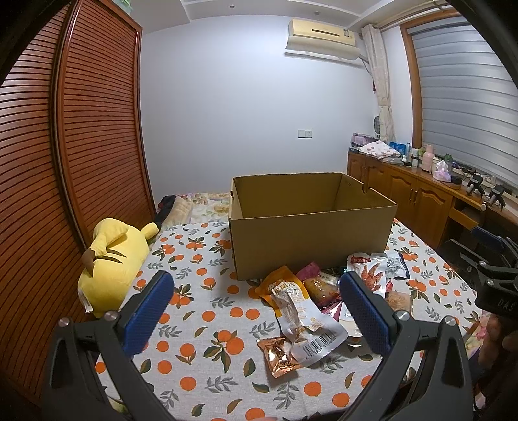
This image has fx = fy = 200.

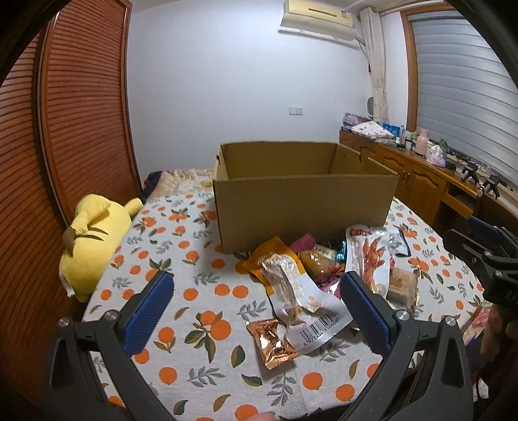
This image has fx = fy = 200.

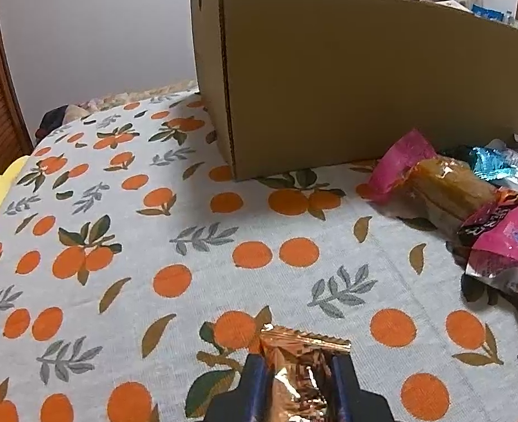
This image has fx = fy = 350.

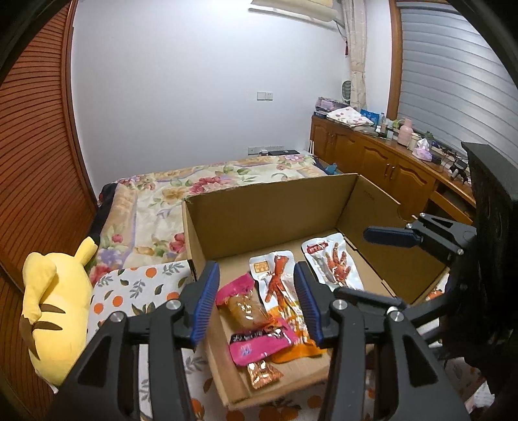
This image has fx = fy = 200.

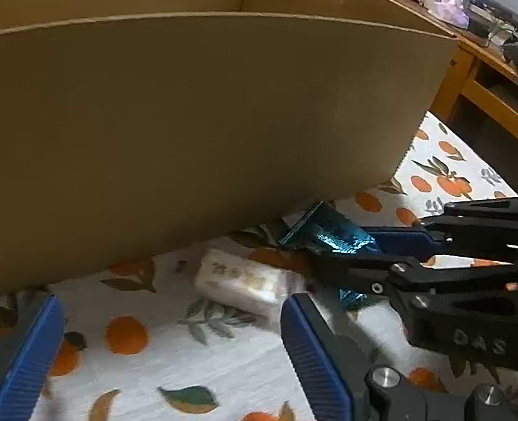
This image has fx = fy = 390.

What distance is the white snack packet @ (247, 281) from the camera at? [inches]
6.8 inches
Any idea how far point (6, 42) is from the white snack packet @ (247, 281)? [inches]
5.3 inches
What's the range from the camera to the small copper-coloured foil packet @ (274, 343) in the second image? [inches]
6.4 inches
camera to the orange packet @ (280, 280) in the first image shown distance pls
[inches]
11.7 inches
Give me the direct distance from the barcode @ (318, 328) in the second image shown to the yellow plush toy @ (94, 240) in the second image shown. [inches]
21.4 inches
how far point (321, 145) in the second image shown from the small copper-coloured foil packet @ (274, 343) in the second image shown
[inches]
17.7 inches
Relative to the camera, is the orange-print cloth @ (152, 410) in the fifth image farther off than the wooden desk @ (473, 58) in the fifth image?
no
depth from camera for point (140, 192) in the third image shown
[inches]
9.1 inches
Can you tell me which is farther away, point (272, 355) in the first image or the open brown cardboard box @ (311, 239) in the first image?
the open brown cardboard box @ (311, 239) in the first image
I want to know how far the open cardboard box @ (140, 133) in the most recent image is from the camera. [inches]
4.9 inches
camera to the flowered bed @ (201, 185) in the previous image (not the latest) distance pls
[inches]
42.6 inches
